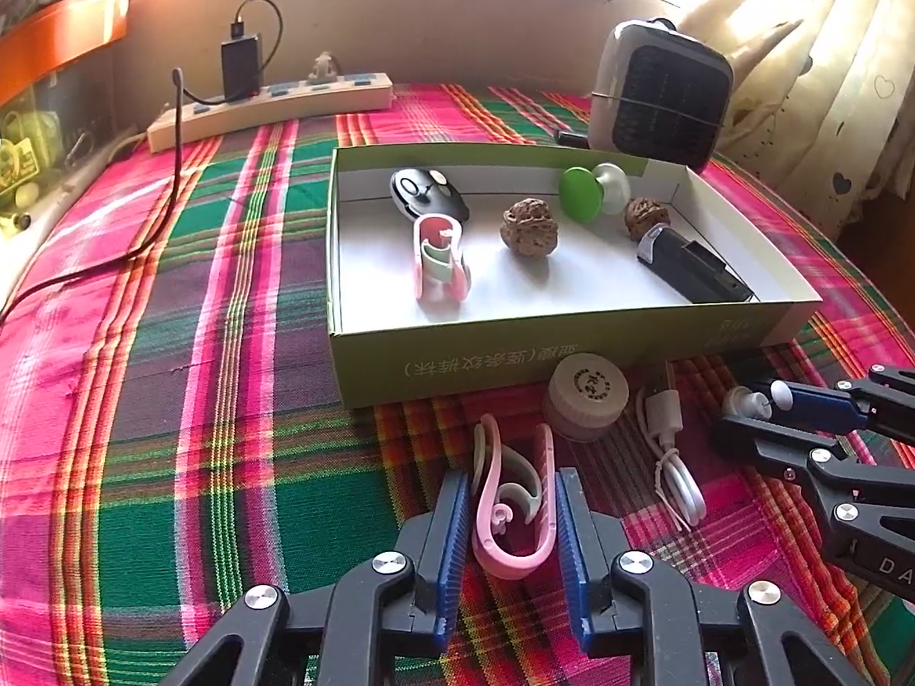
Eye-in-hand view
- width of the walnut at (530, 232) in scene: 2.6 cm
